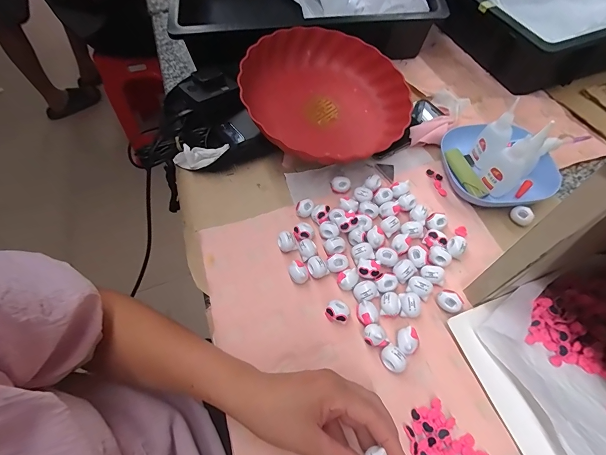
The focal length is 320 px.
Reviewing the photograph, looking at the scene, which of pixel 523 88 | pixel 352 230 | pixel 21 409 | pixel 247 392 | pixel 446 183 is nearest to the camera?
pixel 21 409

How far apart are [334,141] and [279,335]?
29.3cm

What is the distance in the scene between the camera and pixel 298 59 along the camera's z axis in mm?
517

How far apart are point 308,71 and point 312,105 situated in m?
0.076

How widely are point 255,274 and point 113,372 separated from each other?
6.81 inches

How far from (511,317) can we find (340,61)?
448 millimetres

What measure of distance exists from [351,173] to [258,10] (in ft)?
1.605

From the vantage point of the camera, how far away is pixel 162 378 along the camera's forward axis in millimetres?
301

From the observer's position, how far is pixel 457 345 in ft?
1.089

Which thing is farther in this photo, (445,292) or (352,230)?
(352,230)

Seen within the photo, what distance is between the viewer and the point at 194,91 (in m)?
0.505

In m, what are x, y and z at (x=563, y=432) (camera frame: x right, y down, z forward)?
(0.211, 0.166, 0.258)

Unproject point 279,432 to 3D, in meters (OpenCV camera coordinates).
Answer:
(-0.019, 0.167, 0.258)

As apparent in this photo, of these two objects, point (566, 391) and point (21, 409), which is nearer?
point (21, 409)

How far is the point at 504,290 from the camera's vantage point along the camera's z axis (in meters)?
0.335

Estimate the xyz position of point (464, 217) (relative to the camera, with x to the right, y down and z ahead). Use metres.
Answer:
(0.208, -0.013, 0.409)

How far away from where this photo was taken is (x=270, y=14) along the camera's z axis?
69.0cm

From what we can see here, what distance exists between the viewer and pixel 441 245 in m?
0.379

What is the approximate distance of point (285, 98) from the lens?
0.486 metres

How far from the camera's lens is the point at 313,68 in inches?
20.68

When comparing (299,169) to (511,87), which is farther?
(511,87)

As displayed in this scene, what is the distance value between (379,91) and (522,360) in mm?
407

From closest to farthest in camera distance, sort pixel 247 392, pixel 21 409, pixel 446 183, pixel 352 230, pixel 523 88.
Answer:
1. pixel 21 409
2. pixel 247 392
3. pixel 352 230
4. pixel 446 183
5. pixel 523 88
